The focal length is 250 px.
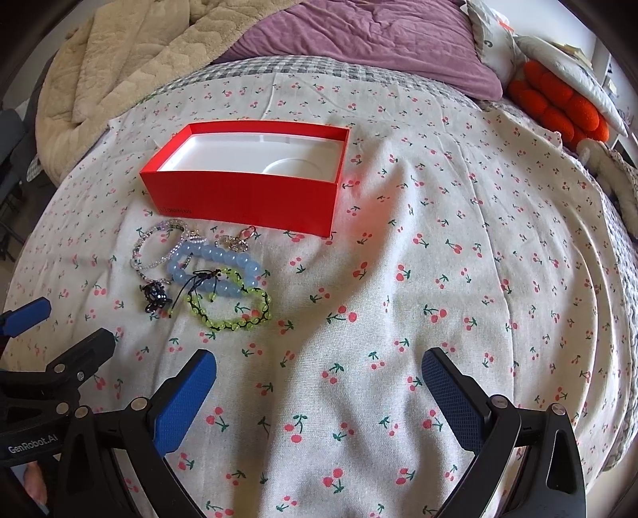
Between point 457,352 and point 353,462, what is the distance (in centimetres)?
10.6

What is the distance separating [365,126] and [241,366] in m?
0.307

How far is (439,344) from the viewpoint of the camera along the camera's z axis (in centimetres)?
16.2

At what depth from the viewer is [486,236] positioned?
0.212 meters

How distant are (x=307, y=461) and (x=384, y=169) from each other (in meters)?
0.268

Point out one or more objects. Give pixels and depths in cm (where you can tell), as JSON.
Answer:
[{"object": "clear beaded bracelet", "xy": [153, 259]}, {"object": "metal clasp charm", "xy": [235, 238], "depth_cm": 19.8}, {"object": "pale blue bead bracelet", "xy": [217, 259]}, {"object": "purple pillow", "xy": [359, 36]}, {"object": "neon green woven bracelet", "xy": [235, 316]}, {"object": "open red box", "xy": [247, 195], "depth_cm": 17.7}]

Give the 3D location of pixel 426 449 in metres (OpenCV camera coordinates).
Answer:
(0.069, 0.111, 0.122)

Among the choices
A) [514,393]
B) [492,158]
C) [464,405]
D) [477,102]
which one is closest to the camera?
[464,405]

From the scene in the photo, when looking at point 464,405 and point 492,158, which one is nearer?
point 464,405

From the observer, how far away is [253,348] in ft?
0.532

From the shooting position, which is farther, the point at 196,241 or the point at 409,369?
the point at 196,241

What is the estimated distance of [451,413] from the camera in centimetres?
7.5

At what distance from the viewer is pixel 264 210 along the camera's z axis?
18.8 cm

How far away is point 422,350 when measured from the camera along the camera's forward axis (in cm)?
16.3

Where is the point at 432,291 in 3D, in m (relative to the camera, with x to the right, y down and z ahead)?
(0.089, 0.009, 0.182)

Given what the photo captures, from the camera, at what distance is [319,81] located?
311mm

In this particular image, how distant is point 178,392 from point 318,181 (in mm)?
146

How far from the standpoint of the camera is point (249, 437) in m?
0.128
